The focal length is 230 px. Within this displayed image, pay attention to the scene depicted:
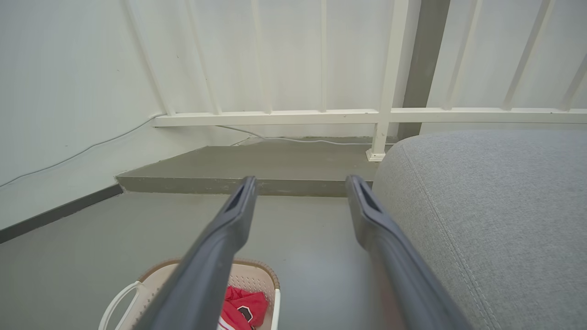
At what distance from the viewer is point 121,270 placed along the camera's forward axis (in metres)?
0.589

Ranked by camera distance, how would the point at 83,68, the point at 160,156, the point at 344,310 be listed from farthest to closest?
the point at 160,156 → the point at 83,68 → the point at 344,310

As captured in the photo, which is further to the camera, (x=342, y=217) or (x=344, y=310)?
(x=342, y=217)

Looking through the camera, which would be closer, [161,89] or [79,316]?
[79,316]

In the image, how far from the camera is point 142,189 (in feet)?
2.829

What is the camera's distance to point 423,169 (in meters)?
0.351

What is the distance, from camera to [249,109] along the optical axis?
1025 millimetres

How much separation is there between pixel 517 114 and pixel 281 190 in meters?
0.776

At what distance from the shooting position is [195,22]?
65.0cm

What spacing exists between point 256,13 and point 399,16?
386 millimetres

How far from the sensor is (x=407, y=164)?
385mm

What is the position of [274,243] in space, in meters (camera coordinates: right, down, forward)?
(-0.051, 0.222, 0.629)

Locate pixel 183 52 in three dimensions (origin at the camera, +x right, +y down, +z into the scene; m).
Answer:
(-0.397, -0.405, 0.810)

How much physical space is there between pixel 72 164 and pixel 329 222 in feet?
2.892

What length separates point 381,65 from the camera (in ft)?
2.810

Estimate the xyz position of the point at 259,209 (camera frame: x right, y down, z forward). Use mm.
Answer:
(-107, 150, 743)

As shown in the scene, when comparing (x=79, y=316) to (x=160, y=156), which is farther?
(x=160, y=156)

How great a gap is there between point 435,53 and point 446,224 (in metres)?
0.754

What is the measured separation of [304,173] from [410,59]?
23.86 inches

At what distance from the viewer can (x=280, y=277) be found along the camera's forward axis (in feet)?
1.782

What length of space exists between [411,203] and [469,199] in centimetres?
7.3

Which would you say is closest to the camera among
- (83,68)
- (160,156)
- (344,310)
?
(344,310)

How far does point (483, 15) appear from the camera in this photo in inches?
23.31
